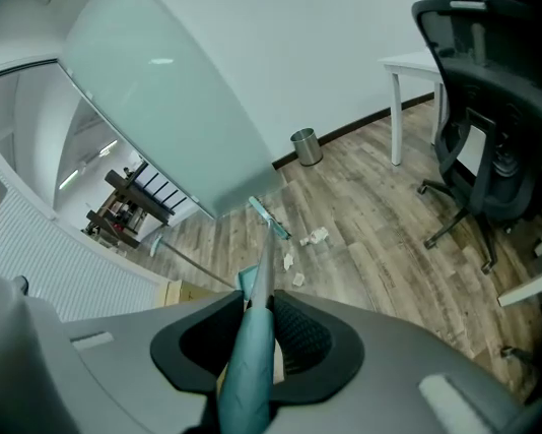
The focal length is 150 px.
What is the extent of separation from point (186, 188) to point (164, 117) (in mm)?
674

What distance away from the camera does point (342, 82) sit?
3.495ft

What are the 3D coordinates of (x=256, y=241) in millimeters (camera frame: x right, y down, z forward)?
(-116, 195, 1205)

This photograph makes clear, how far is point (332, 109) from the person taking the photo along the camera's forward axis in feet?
4.102

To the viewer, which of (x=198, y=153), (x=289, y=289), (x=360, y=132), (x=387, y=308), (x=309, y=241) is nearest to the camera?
(x=387, y=308)

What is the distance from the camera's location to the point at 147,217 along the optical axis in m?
3.041

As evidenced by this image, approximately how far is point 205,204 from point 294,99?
1.336 metres

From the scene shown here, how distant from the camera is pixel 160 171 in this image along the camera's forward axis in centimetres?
117.0

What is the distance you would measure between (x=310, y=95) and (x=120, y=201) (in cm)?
488.8

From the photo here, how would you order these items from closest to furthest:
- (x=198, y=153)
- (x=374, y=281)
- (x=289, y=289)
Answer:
(x=374, y=281), (x=289, y=289), (x=198, y=153)

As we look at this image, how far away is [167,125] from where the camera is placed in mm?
908

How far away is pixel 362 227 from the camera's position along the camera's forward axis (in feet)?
2.862

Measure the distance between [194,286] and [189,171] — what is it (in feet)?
3.200

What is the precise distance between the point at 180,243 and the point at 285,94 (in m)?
2.010

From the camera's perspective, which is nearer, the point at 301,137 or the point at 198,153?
the point at 198,153

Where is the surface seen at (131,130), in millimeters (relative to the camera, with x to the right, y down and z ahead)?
(-1110, -702, 852)

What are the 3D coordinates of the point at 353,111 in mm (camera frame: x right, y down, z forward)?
(848, -1057, 1275)

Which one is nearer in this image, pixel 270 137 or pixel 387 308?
pixel 387 308

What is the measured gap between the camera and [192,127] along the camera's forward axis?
96.0cm

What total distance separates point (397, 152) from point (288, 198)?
36.43 inches

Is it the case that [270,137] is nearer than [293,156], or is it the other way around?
[270,137]

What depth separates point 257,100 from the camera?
1.117 m

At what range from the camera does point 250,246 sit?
1.201 m
